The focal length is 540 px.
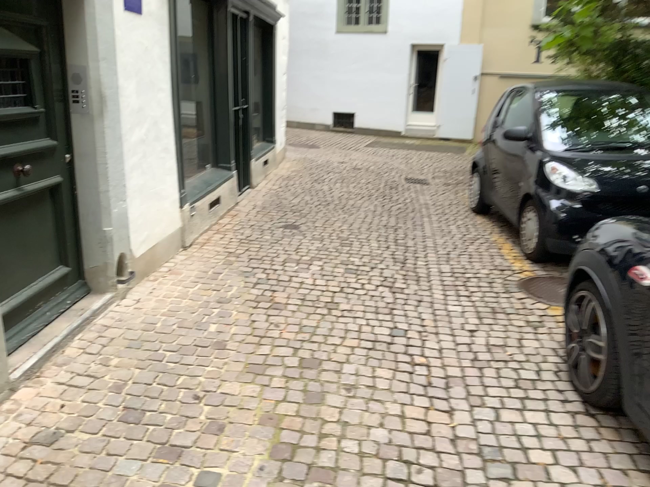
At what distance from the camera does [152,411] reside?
2.44 m

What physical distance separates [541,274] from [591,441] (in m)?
2.25

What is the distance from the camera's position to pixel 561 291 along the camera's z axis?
408 centimetres

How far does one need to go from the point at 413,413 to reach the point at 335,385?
42cm

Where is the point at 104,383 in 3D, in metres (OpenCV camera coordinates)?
(-1.04, 0.67, 2.62)

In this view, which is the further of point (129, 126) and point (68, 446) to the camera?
point (129, 126)

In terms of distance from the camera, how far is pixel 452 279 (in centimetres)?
429

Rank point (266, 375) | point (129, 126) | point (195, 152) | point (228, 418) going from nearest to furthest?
point (228, 418)
point (266, 375)
point (129, 126)
point (195, 152)

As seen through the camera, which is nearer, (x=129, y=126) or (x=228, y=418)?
(x=228, y=418)

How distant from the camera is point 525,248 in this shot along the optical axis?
4.88 meters

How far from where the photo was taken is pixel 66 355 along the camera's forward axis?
2801mm

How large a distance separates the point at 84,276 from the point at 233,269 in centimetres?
120

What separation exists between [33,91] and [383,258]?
2.94 m

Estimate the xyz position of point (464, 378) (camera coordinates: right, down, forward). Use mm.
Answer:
(764, 708, 2863)

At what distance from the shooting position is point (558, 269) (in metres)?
4.54

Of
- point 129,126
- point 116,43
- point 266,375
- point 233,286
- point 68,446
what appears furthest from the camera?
point 233,286

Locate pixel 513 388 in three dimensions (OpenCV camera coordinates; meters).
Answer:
(0.99, 0.74, 2.78)

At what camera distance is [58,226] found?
305cm

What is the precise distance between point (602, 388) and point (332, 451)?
55.1 inches

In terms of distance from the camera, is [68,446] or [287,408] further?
[287,408]

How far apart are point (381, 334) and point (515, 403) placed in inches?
35.7

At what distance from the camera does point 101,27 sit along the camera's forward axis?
3.03 meters

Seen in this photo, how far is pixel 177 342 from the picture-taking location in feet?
10.0
